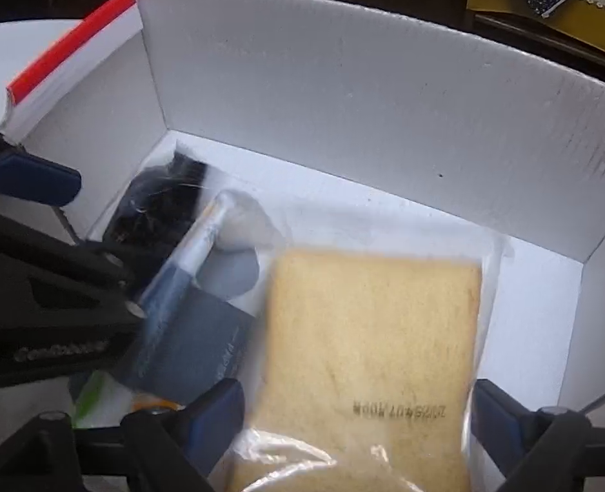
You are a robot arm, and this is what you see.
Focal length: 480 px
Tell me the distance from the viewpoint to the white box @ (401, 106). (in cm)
Roughly 21.9cm.
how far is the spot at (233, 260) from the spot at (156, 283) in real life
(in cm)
Roughly 2.9cm.
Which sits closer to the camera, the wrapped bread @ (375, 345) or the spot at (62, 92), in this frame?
The wrapped bread @ (375, 345).
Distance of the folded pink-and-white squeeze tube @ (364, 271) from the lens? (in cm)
I don't see the folded pink-and-white squeeze tube anywhere in the frame.
